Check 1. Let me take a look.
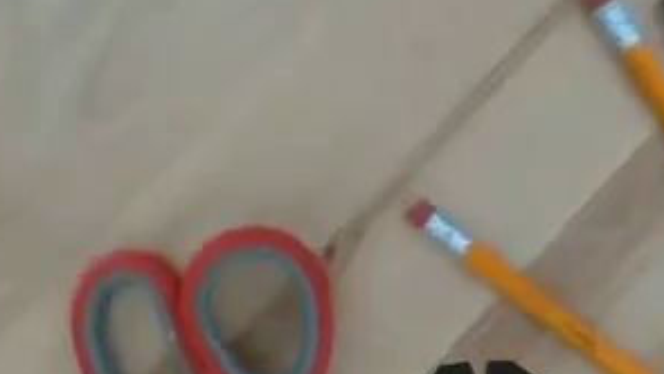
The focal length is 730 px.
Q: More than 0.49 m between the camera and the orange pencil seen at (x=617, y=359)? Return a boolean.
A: false
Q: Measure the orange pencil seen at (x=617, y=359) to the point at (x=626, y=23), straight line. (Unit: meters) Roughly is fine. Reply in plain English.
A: Around 0.10 m, point to point.
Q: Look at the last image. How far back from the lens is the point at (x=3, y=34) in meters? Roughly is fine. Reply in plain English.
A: Estimated at 0.21 m.
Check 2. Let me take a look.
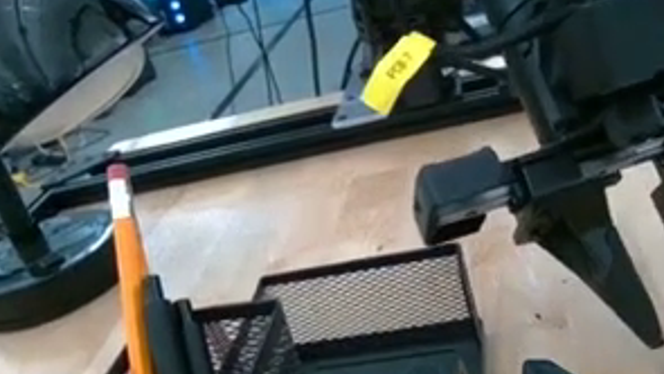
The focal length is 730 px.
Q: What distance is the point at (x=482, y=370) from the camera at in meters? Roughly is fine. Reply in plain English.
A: Its depth is about 0.33 m.
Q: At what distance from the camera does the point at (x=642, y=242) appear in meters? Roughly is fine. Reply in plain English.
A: Its depth is about 0.39 m.
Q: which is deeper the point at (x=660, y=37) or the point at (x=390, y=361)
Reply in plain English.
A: The point at (x=390, y=361) is the farther one.
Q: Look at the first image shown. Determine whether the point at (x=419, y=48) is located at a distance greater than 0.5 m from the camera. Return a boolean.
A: false
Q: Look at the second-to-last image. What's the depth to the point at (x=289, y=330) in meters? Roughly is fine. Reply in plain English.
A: Roughly 0.21 m.
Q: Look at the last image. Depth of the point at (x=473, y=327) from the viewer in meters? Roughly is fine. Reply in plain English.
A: Roughly 0.35 m.
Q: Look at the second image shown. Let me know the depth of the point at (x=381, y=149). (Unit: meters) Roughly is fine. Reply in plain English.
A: About 0.62 m from the camera.
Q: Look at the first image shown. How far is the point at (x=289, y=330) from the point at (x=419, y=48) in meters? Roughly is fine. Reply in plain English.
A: My estimate is 0.09 m.
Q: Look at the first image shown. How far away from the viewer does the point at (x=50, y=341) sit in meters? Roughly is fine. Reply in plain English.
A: It's 0.20 m away.
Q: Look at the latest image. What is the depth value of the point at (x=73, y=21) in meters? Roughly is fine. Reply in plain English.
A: The point at (x=73, y=21) sits about 0.44 m away.
